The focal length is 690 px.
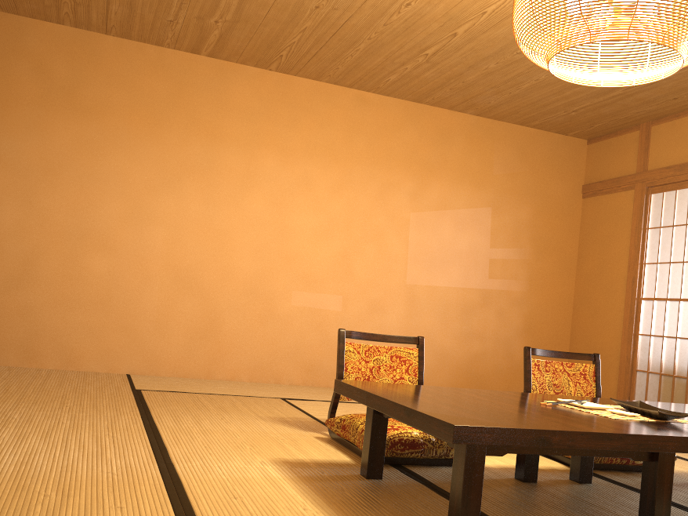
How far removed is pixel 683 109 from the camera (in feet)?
18.2

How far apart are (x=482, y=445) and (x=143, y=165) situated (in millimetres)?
3986

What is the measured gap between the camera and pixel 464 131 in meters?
6.22

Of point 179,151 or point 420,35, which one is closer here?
point 420,35

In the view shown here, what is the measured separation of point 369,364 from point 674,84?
3228mm

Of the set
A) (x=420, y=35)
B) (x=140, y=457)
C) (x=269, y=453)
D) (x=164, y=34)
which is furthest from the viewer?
(x=164, y=34)

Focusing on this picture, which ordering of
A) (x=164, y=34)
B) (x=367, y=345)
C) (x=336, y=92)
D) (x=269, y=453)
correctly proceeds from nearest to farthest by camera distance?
(x=269, y=453)
(x=367, y=345)
(x=164, y=34)
(x=336, y=92)

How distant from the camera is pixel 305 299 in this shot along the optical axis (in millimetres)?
5669

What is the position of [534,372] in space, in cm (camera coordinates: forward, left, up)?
(388, -107, -64)

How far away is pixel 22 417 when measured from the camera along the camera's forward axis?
124 inches

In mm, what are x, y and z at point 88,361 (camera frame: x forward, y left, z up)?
(5085, 1885, -765)

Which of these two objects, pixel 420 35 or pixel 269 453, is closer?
pixel 269 453

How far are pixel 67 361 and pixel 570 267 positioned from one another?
4462 millimetres

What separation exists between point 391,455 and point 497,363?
3.54 metres

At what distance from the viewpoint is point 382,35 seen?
472 cm

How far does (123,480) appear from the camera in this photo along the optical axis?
2.27 meters

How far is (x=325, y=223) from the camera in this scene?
5749 mm

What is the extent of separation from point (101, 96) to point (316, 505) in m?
3.97

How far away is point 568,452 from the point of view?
215cm

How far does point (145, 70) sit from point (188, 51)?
361 millimetres

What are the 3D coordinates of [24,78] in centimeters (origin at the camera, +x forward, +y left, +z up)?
(502, 229, 129)

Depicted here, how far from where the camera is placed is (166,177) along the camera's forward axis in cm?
533
